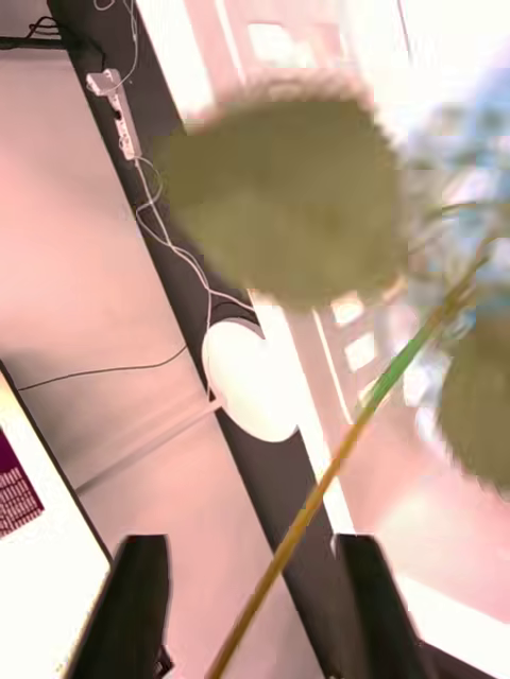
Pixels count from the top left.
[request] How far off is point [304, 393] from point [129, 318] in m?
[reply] 1.6 m
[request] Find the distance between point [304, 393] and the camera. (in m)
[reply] 0.2 m
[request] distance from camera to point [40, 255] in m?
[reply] 1.5 m
